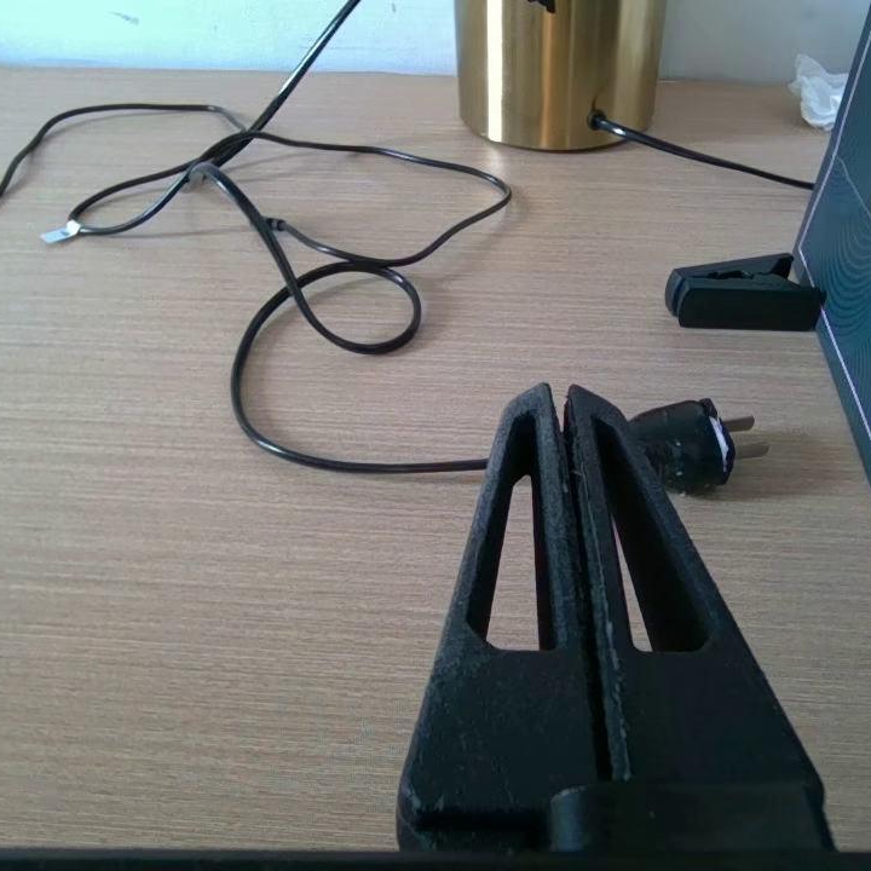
Query: An instruction says 'move ___ from the gold cylinder at <558, 56> to reach the black clip' in the camera's view. Which word would make it wrong, right or left?
Result: Left
Query: Which way would a fan aimed from the black clip at the gold cylinder at <558, 56> push the air, right or left as seen by the camera?
Result: Left
